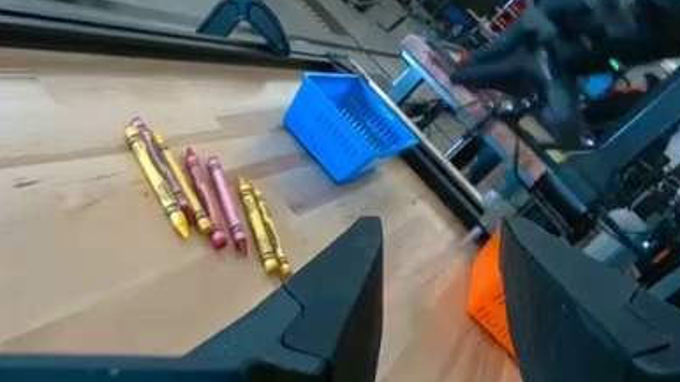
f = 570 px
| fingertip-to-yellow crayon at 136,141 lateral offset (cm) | left 18.3 |
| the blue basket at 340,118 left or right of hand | left |
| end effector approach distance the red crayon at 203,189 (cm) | 26.1 |
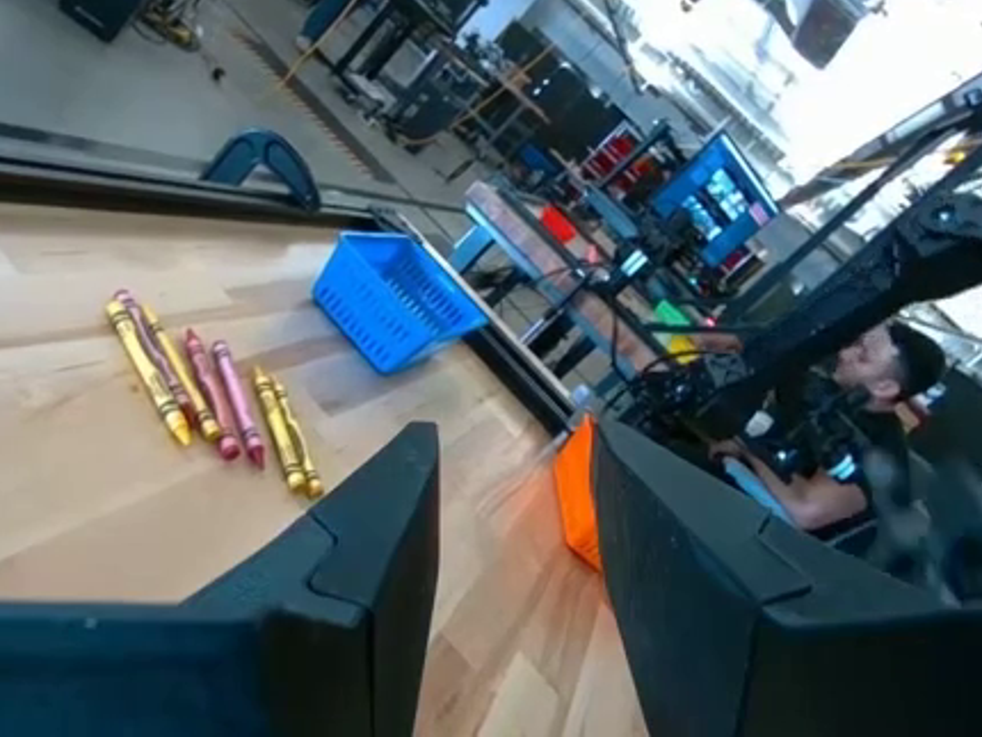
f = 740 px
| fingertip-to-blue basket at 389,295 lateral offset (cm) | left 6.2 |
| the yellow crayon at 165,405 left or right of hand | left |
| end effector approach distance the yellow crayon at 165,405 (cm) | 22.4 |
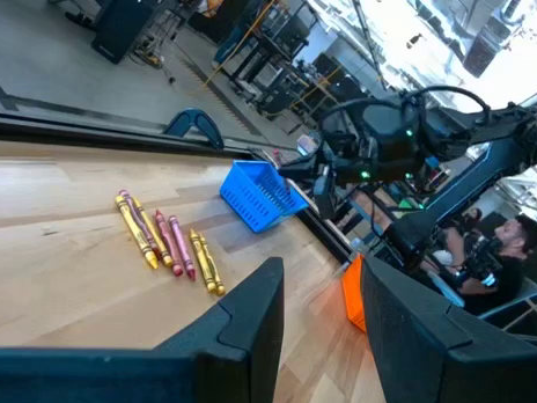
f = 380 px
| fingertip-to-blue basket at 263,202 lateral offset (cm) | left 5.5 |
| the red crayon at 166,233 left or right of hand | left |
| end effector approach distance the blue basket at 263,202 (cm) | 42.6 |
